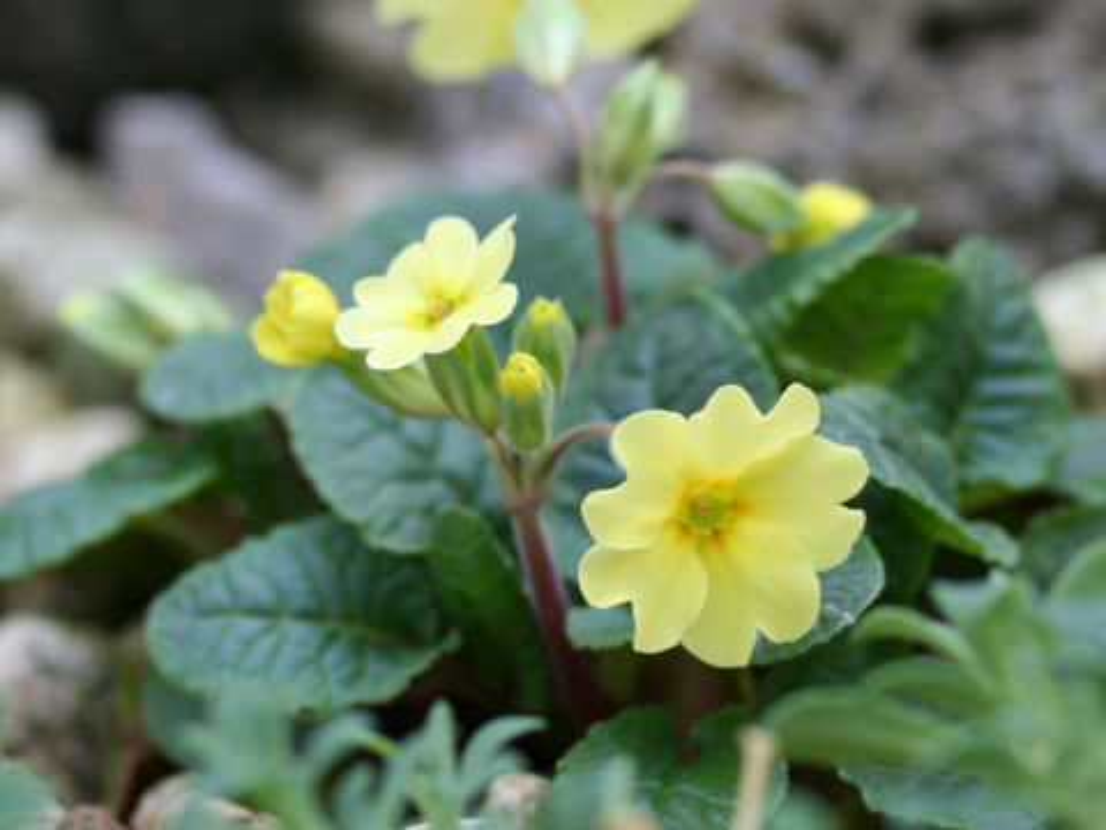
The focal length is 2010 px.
the yellow flower located at column 722, row 524 broader than 10 mm
Reply YES or NO. Answer: YES
How wide should I open the fingers to get around the yellow petal located at column 648, row 589? (Unit: millimeters) Answer: roughly 11 mm
which one closer to camera, the green leaf located at column 538, row 250 or the yellow flower located at column 722, row 524? Answer: The yellow flower is nearer the lens.
What width must the gripper clear to close on the flower stem located at column 556, row 619? (Unit: millimeters) Answer: Looks like 3 mm.
Quick one: depth of the yellow petal located at column 648, row 589? (Unit: millimeters) Answer: It's roughly 174 mm from the lens.
